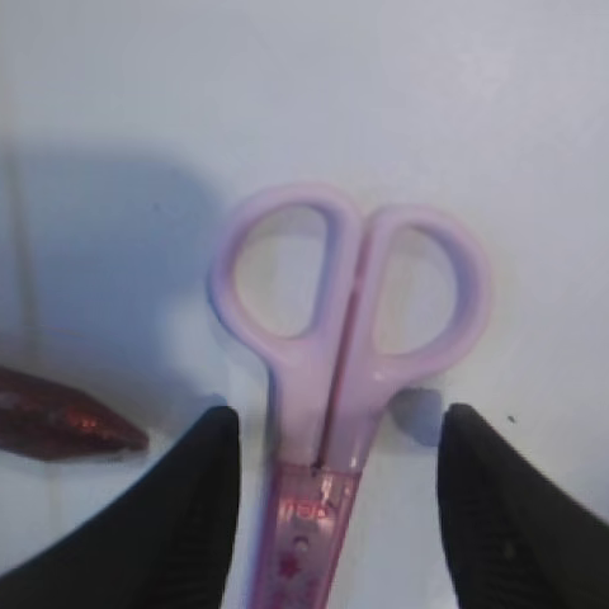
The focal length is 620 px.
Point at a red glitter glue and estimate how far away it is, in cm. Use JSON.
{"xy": [12, 406], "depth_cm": 11.1}
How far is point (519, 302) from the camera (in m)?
0.125
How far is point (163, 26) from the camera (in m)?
0.109
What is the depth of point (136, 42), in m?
0.110
